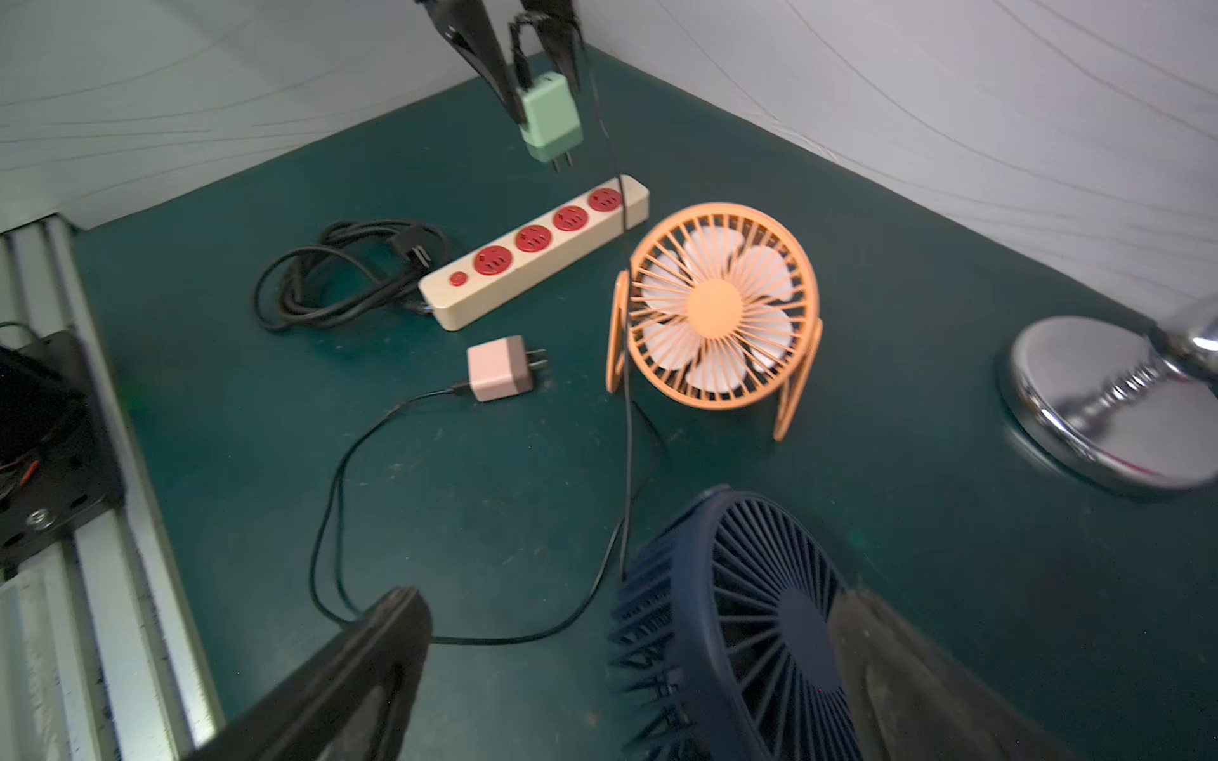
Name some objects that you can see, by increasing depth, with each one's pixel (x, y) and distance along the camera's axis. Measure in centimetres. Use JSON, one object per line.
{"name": "dark blue fan", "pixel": [720, 635], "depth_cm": 15.2}
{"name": "orange fan", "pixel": [717, 306], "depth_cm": 30.2}
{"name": "black cable", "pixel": [335, 505], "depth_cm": 30.7}
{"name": "pink charger", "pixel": [502, 368], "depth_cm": 34.7}
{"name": "white power strip", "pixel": [464, 290], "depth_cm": 39.0}
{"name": "black cable", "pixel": [295, 306], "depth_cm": 39.5}

